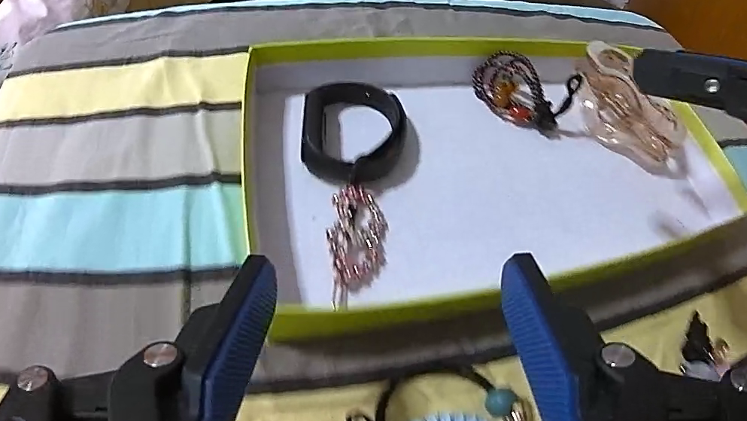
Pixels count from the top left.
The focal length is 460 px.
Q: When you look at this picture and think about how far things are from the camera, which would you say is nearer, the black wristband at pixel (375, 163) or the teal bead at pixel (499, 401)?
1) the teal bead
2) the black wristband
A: 1
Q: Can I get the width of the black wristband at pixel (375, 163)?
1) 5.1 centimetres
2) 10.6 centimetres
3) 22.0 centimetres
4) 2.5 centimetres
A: 1
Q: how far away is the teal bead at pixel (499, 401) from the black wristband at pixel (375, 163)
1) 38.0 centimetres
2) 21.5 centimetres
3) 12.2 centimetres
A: 3
